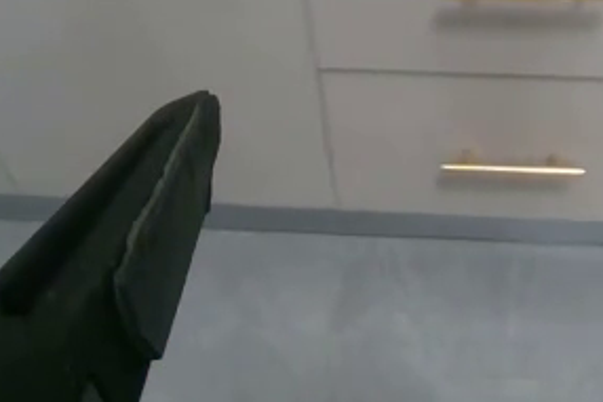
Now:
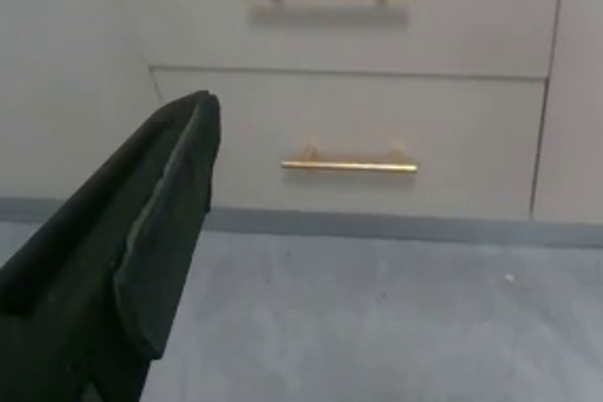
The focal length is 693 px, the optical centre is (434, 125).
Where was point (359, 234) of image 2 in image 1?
[492, 237]
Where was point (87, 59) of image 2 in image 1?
[253, 58]
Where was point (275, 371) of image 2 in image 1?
[429, 374]
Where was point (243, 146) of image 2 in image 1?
[394, 147]
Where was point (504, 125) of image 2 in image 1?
out of view
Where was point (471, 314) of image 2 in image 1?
out of view
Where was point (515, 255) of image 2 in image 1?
out of view
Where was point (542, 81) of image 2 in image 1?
out of view
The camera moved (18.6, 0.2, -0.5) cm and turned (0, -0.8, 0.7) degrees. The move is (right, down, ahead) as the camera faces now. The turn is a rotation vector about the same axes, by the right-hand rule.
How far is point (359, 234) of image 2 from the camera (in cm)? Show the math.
In image 1: (492, 237)
Lens distortion: small
Corrected for the turn = (492, 237) rotated by (0, 0.8, -0.7) degrees = (503, 236)
Disparity in x = 503 - 359 = 144 px
Pixels from centre = 503 - 434 = 69 px
Depth = (focal length * move right - pixels from centre * move ahead) / disparity = (693 * 18.6 - 69 * (-0.5)) / 144 = (12889.8 - (-34.5)) / 144 = 12924.3 / 144 = 89.8 cm
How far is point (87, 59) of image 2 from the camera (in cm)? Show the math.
In image 1: (253, 58)
Lens distortion: small
Corrected for the turn = (253, 58) rotated by (0, 0.8, -0.7) degrees = (262, 60)
Disparity in x = 262 - 87 = 175 px
Pixels from centre = 262 - 434 = -172 px
Depth = (focal length * move right - pixels from centre * move ahead) / disparity = (693 * 18.6 - (-172) * (-0.5)) / 175 = (12889.8 - 86) / 175 = 12803.8 / 175 = 73.2 cm
